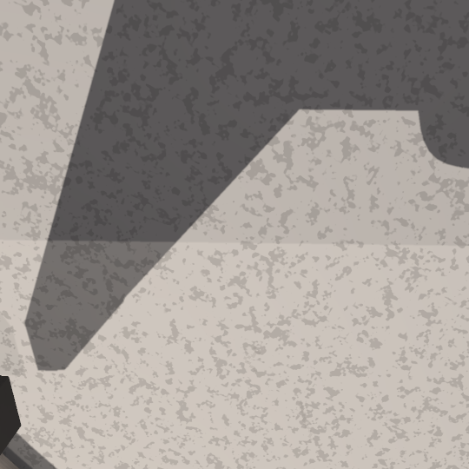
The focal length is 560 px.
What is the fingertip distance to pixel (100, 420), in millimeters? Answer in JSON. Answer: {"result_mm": 44}
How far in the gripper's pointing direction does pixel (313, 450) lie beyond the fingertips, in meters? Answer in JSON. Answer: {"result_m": 0.006}
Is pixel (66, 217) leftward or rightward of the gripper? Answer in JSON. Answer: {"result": "left"}
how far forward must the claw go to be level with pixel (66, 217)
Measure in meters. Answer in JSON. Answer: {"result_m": 0.005}
